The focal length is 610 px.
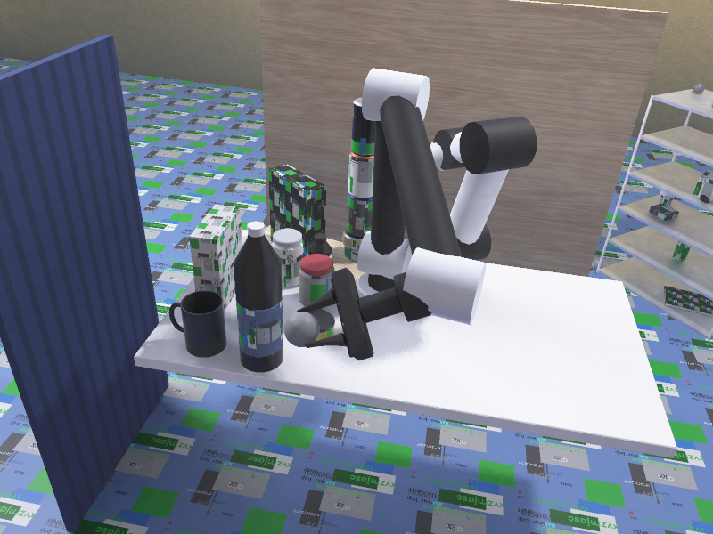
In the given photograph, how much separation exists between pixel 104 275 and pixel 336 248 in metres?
0.61

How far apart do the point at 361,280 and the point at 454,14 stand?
77.3 centimetres

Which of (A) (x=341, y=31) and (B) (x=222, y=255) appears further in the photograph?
(A) (x=341, y=31)

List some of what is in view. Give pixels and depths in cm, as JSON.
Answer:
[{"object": "box", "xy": [297, 203], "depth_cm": 148.2}, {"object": "can", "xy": [361, 175], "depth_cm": 144.7}, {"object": "mug", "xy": [201, 327], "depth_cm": 119.9}]

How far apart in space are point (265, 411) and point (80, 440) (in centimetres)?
60.2

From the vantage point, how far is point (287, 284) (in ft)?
4.76

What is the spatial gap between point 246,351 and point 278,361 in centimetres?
7.2

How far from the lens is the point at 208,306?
4.167ft

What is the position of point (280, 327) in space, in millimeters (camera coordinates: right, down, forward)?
(-149, 117, 1185)

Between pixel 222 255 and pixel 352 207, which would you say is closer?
pixel 222 255

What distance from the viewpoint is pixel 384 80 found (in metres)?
1.13

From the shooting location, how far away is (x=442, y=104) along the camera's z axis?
5.761 ft

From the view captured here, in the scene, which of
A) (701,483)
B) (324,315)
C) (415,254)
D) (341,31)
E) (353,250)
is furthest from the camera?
(701,483)

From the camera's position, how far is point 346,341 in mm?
937

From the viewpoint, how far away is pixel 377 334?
1.33 meters

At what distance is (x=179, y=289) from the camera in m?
2.58

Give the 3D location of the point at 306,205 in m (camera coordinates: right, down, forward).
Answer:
(-0.121, -0.148, 1.455)

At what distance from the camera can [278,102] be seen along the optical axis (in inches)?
72.64
